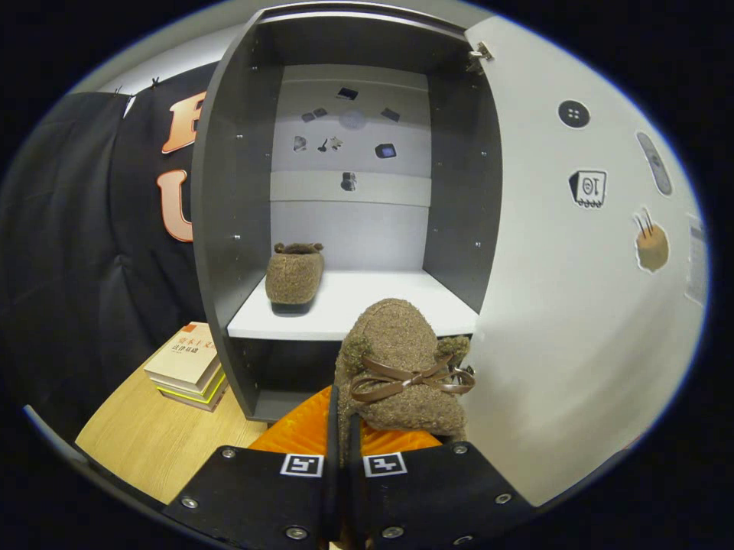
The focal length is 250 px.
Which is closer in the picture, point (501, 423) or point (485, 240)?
point (501, 423)

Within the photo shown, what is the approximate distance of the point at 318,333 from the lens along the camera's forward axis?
27.9 cm

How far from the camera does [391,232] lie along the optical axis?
1.752 ft

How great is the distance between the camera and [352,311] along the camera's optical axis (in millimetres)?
332

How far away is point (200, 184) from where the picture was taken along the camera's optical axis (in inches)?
7.62

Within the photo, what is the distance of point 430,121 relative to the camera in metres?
0.455

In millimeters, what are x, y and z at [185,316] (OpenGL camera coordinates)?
(-628, -162, -695)

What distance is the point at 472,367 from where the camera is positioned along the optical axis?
1.015 feet

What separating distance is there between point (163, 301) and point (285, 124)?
30.13 inches

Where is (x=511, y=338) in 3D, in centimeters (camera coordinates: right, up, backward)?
(16.6, -7.8, -24.1)

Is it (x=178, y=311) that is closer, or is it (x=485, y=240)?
(x=485, y=240)

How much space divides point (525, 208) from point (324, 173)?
38.9 cm

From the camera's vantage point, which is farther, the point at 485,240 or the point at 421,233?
the point at 421,233

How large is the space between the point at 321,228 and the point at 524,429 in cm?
52.2

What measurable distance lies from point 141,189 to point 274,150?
0.579 metres

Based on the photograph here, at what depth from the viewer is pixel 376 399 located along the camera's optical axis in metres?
0.102

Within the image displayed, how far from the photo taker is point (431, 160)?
1.598 feet

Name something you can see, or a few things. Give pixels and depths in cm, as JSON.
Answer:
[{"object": "open cabinet", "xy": [235, 191], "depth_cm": 27.9}]
